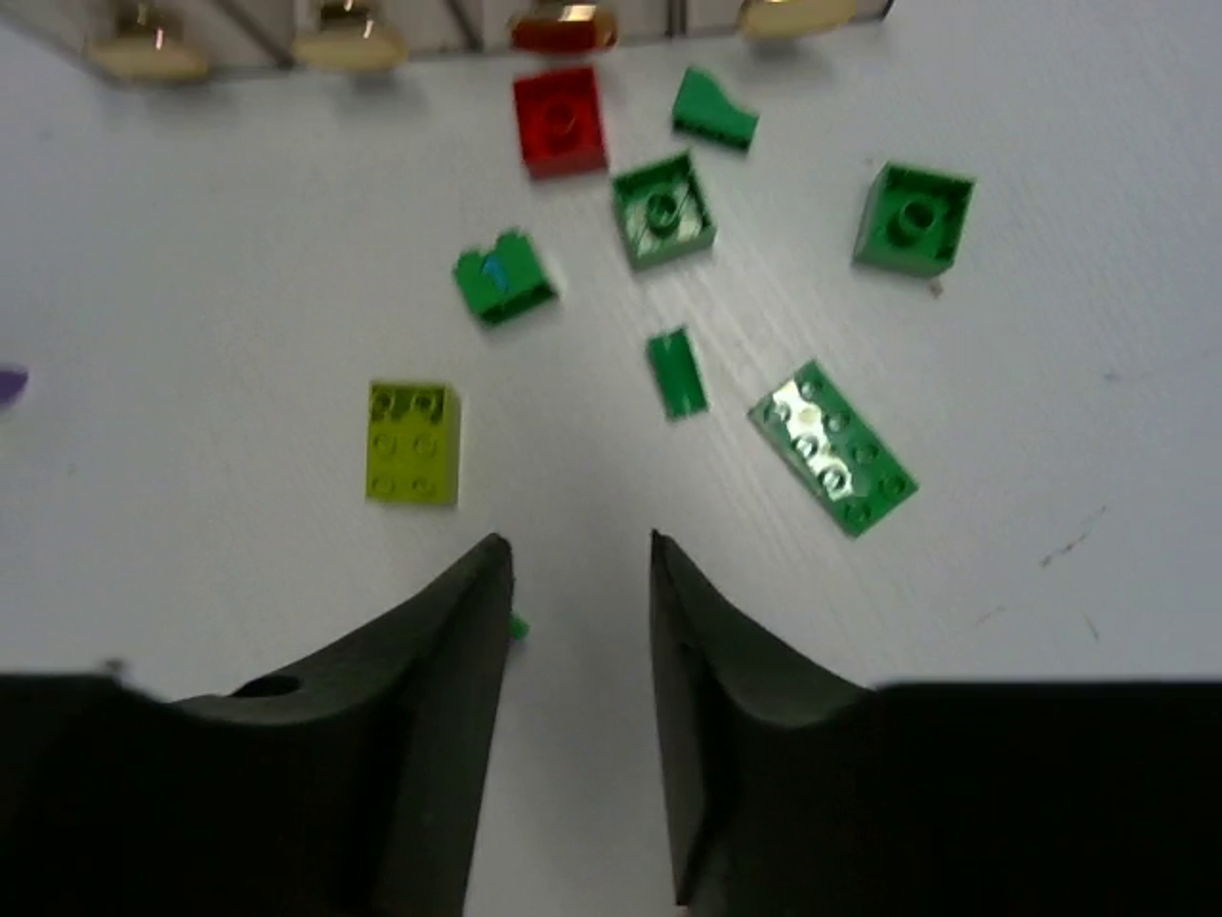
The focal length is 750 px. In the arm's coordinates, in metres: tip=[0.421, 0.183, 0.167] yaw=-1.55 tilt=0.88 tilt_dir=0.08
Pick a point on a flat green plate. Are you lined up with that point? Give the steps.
Flat green plate: at (835, 449)
Going straight down, the gripper lands at: (623, 509)
Offset right in the image ≈ 0.081 m
Offset up in the image ≈ 0.024 m
Image right, in the arm's axes = (cos(yaw), sin(yaw)) = (cos(-1.55), sin(-1.55)) = (0.021, -1.000)
Image up, in the arm's axes = (-sin(yaw), cos(yaw)) = (1.000, 0.021)
Move = offset right × image right + offset up × image up = 0.081 × (0.021, -1.000) + 0.024 × (1.000, 0.021) = (0.026, -0.080) m
Goal = tip + move = (0.421, 0.183) + (0.026, -0.080) = (0.447, 0.103) m
Distance to move = √(0.026² + (-0.080)²) = 0.084 m
Lined up (within 0.02 m)? 0.084 ≥ 0.02, so no
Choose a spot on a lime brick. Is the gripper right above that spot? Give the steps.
Lime brick: at (415, 440)
Going straight down, the gripper lands at: (623, 509)
Offset right in the image ≈ -0.079 m
Offset up in the image ≈ 0.027 m
Image right, in the arm's axes = (cos(yaw), sin(yaw)) = (cos(-1.55), sin(-1.55)) = (0.021, -1.000)
Image up, in the arm's axes = (-sin(yaw), cos(yaw)) = (1.000, 0.021)
Move = offset right × image right + offset up × image up = -0.079 × (0.021, -1.000) + 0.027 × (1.000, 0.021) = (0.025, 0.080) m
Goal = tip + move = (0.421, 0.183) + (0.025, 0.080) = (0.446, 0.263) m
Distance to move = √(0.025² + 0.080²) = 0.084 m
Lined up (within 0.02 m)? 0.084 ≥ 0.02, so no
